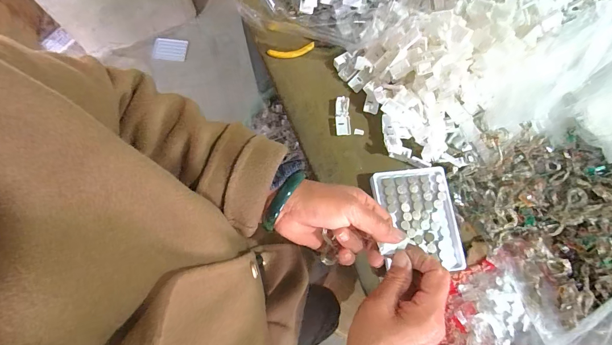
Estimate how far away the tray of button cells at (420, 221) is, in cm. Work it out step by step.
Edges: (443, 168), (443, 266)
Actual span: about 12.5 cm
Span in the image = 266 - 168 = 98 px
Focal length: about 320 px
Distance = focal length * actual span / span in the image = 320 * 12.5 / 98 = 40.8 cm
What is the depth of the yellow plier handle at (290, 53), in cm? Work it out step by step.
Edges: (267, 55), (315, 46)
Actual span: about 7.2 cm
Span in the image = sqrt((315 - 267)^2 + (55 - 46)^2) = 49 px
Distance = focal length * actual span / span in the image = 320 * 7.2 / 49 = 47.0 cm
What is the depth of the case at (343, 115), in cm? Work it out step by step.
Edges: (341, 96), (343, 135)
Actual span: about 5.6 cm
Span in the image = sqrt((343 - 341)^2 + (135 - 96)^2) = 39 px
Distance = focal length * actual span / span in the image = 320 * 5.6 / 39 = 45.9 cm
